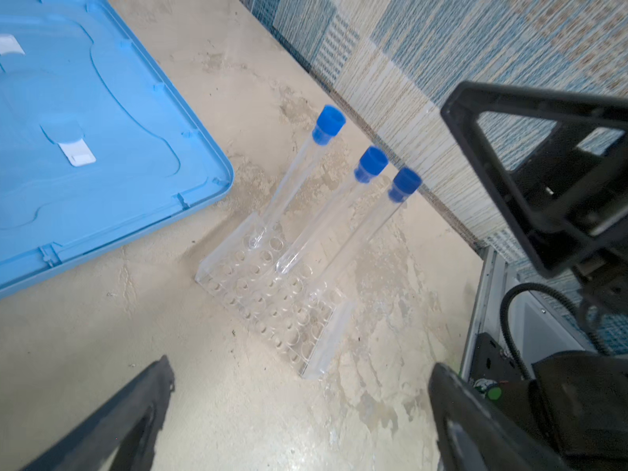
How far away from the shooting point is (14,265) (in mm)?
175

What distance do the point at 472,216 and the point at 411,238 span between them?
0.192 meters

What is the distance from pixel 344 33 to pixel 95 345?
59.3 cm

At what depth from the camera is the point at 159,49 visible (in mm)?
350

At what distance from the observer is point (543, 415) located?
0.245m

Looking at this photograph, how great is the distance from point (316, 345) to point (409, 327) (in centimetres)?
13.8

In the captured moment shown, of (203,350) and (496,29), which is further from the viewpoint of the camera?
(496,29)

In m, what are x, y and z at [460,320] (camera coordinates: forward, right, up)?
(0.395, 0.209, -0.114)

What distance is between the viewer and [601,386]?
0.758 ft

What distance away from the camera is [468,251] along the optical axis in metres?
0.494

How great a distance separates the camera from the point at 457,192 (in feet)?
1.737

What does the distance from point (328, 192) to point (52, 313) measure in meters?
0.312

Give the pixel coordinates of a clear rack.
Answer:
[264, 297]

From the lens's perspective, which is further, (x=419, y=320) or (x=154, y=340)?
(x=419, y=320)

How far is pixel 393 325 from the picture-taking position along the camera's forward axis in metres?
0.327

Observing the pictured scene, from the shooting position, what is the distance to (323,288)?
300mm

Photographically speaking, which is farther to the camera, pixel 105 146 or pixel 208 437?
pixel 105 146

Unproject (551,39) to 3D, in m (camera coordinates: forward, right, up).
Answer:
(0.367, 0.320, 0.248)
